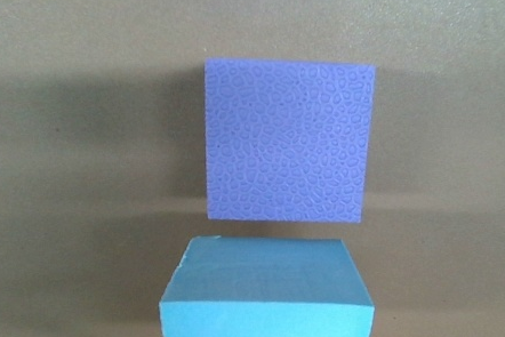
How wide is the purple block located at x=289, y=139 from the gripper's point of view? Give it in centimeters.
My estimate is 5.8 centimeters.
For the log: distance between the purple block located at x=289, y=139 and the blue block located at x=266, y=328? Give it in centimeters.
~6.6 centimeters
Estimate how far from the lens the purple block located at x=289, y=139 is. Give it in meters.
It's 0.157 meters away.
